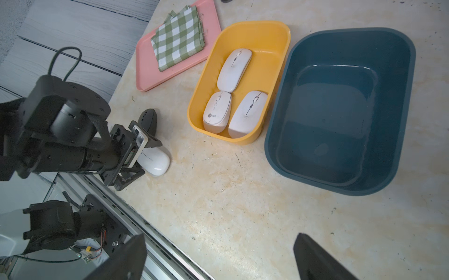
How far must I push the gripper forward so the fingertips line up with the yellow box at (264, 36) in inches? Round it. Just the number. 13
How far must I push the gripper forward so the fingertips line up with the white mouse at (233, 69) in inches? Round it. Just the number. 13
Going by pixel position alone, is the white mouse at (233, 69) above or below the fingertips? above
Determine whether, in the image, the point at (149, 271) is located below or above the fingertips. below
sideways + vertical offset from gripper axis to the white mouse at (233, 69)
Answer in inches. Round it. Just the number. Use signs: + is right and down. (1, -3)
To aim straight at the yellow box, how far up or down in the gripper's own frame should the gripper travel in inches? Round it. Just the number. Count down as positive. -5
